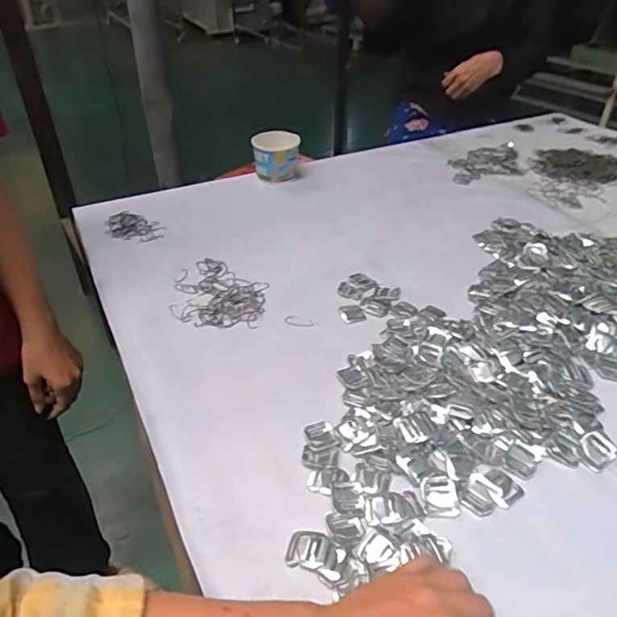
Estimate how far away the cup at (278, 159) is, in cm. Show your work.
Endpoints: (275, 129), (275, 182)
True size: about 10.3 cm
Apparent size = 182 - 129 = 53 px
Focal length: about 520 px
Distance from the camera = focal length * true size / apparent size = 520 * 10.3 / 53 = 101.1 cm
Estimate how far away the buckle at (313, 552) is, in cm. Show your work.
Endpoints: (285, 554), (336, 554)
True size: about 4.3 cm
Apparent size = 336 - 285 = 51 px
Distance from the camera = focal length * true size / apparent size = 520 * 4.3 / 51 = 43.8 cm
